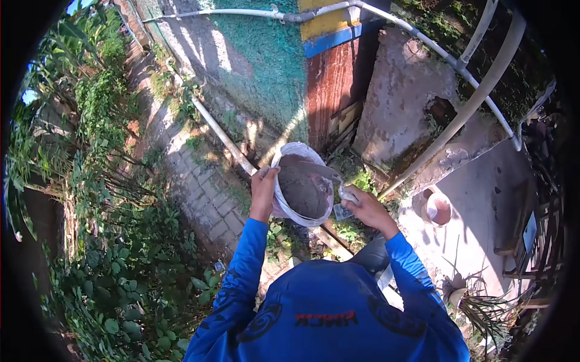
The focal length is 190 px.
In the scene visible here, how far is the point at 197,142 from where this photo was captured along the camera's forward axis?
72.24 inches

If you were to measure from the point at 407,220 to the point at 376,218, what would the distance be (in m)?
0.99

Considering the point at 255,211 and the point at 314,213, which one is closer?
the point at 255,211

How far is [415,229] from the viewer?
42.53 inches

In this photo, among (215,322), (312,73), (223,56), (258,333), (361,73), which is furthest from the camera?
(223,56)

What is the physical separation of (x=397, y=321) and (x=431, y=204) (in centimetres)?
123.1

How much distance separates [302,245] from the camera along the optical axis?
1403 millimetres

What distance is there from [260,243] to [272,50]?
65.9 centimetres

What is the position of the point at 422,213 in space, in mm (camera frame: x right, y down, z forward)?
(984, 227, 1109)

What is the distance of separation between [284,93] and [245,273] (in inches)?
29.20

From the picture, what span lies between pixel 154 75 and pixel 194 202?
3517 millimetres

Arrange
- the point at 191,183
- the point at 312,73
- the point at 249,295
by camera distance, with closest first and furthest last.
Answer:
1. the point at 249,295
2. the point at 312,73
3. the point at 191,183

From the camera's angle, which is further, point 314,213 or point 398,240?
point 314,213

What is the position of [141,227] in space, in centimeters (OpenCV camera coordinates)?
(-101.5, 30.9, 95.2)

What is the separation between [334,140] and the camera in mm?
1134

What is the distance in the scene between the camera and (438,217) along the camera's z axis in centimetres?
97.8

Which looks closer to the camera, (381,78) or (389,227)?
(389,227)

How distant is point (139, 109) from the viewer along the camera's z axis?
233.3 cm

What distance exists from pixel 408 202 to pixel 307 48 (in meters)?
1.19

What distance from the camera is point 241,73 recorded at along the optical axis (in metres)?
0.97

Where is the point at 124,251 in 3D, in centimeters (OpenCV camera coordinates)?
(-68.5, 28.5, 50.6)

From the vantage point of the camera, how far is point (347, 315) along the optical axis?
0.761 ft

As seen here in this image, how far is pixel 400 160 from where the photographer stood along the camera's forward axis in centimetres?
91.0
